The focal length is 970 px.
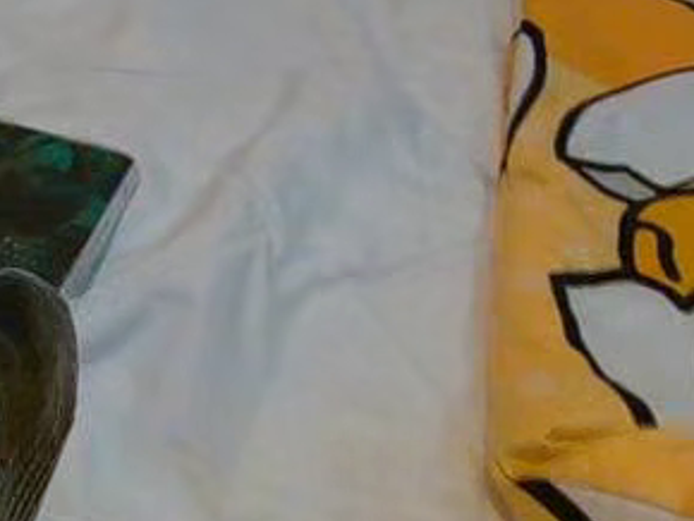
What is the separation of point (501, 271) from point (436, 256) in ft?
0.07

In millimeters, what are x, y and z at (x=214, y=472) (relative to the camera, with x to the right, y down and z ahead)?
(-35, 55, 252)

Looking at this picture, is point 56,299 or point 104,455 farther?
point 104,455

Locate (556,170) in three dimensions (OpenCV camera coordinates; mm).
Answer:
(77, -33, 364)

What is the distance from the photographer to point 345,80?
15.71 inches

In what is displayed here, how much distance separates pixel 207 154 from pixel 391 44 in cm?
12.4

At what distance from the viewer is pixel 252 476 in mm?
254

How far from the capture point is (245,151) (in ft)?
1.14

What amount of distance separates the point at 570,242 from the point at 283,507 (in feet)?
0.46

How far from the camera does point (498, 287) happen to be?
12.40 inches

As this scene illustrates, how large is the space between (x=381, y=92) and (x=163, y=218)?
0.12 metres

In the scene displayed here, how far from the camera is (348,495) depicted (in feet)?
0.84

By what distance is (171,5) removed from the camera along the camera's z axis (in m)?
0.42

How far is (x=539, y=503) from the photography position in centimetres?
24.8

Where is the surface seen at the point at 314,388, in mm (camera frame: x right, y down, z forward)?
(-10, 37, 278)

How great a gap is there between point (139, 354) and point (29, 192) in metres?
0.07

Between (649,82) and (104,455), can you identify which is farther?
(649,82)

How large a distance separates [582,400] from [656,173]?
0.14 m

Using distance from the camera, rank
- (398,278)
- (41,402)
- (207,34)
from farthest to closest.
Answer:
1. (207,34)
2. (398,278)
3. (41,402)

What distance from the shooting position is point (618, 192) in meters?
0.36

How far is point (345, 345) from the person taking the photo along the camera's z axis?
0.959 feet

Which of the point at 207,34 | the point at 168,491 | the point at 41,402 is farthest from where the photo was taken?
the point at 207,34

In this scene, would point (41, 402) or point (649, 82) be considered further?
point (649, 82)
